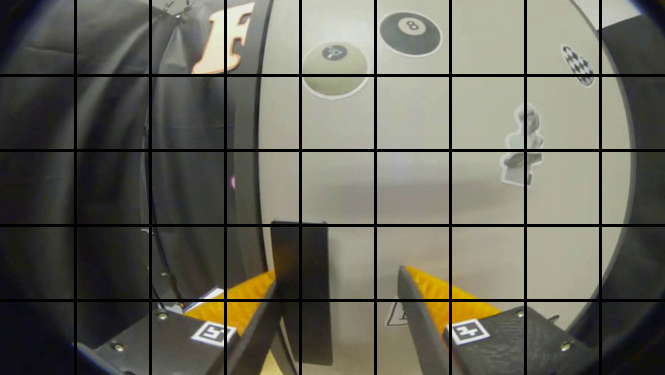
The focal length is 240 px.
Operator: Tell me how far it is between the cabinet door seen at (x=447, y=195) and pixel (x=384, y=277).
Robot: 0.071 m
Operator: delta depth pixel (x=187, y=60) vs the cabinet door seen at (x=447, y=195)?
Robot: 0.438 m
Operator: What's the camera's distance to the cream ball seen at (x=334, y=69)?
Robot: 0.130 m
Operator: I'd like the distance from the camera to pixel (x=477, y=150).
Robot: 0.129 m
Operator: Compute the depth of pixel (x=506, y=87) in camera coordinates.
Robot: 0.121 m
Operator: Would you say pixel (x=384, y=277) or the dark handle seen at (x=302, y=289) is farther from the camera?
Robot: pixel (x=384, y=277)
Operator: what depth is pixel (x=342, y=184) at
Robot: 0.139 m
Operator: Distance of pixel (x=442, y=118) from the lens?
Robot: 0.129 m
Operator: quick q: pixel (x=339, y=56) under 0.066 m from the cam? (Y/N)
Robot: N
